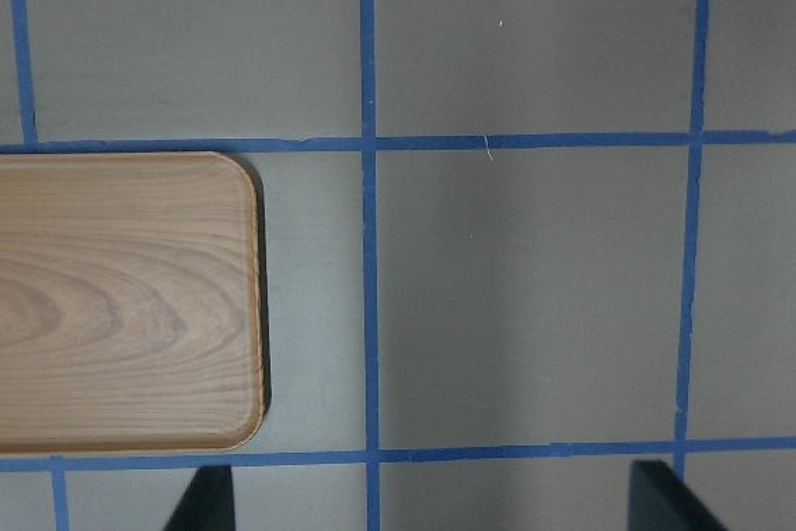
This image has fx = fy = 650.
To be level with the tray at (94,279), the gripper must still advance 32.1cm.
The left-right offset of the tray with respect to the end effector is 22.1cm left.
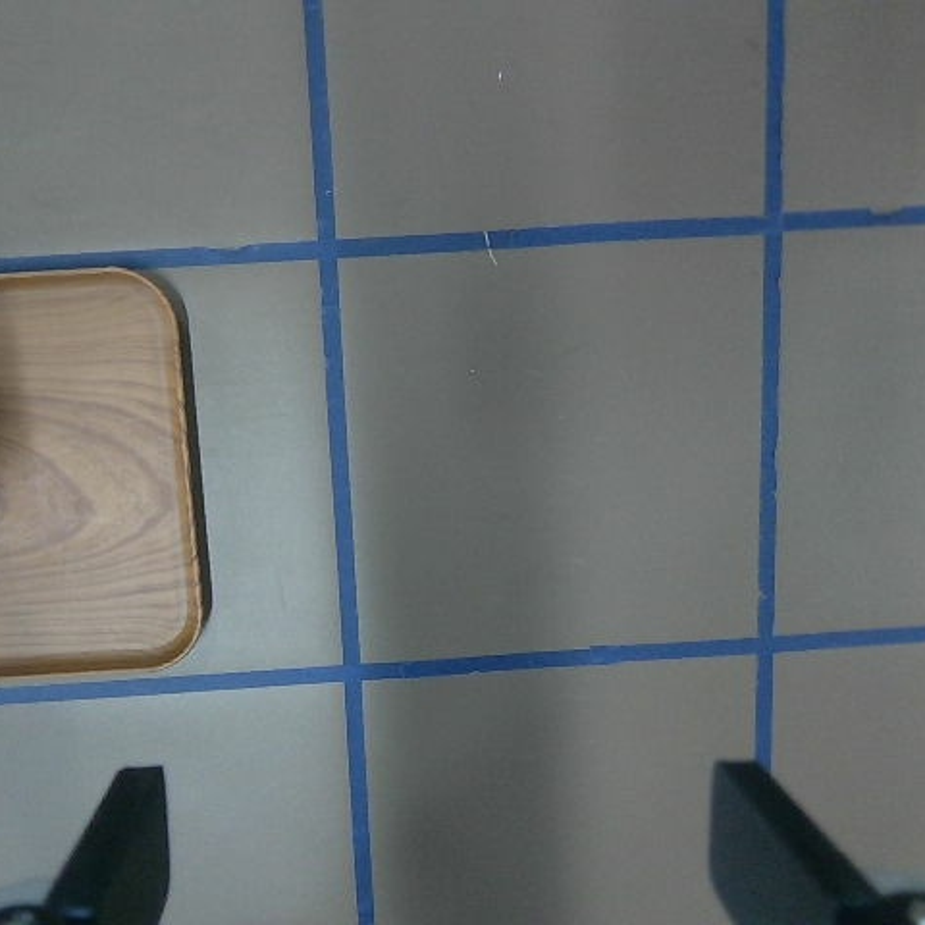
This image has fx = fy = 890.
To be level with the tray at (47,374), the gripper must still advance 33.3cm.
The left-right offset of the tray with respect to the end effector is 18.5cm left.
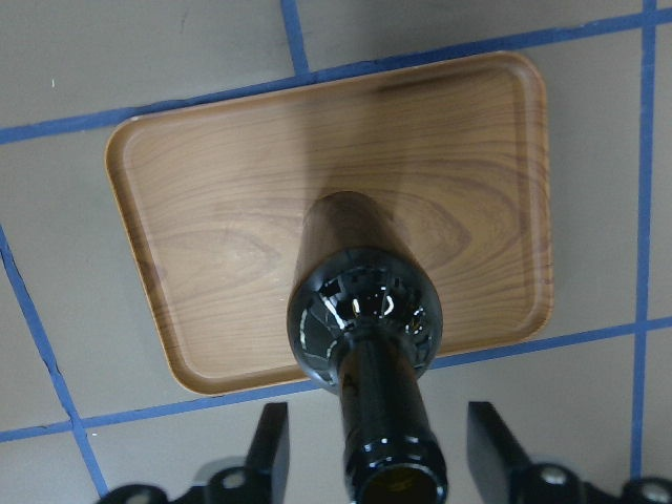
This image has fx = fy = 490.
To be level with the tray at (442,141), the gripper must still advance 20.3cm.
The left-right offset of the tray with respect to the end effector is 6.2cm right.
